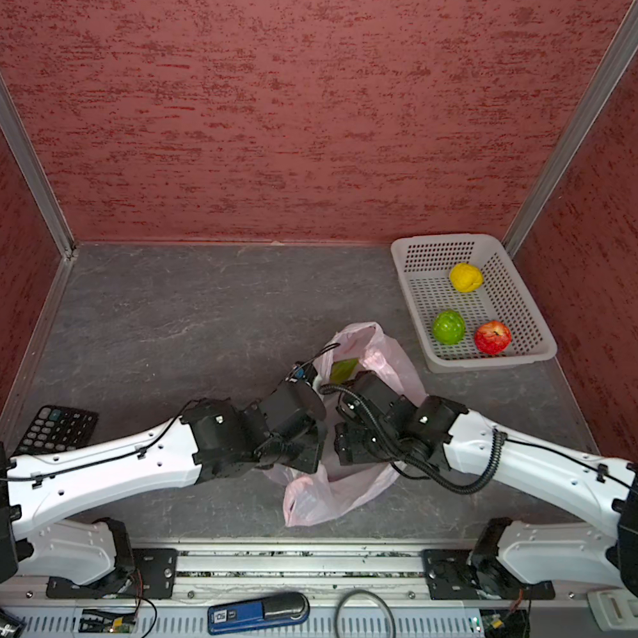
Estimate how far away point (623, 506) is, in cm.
43.4
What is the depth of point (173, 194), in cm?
114.8
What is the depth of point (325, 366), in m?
0.749
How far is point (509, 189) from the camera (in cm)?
114.5
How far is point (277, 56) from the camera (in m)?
0.883
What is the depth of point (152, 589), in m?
0.735
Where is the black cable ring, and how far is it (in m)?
(360, 591), 0.733 m
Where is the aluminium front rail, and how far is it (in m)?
(365, 575), 0.765 m
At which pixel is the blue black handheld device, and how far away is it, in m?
(291, 606), 0.677 m
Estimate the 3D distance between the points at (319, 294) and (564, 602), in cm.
71.9
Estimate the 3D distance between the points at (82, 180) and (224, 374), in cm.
58.5
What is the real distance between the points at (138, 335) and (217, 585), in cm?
53.0
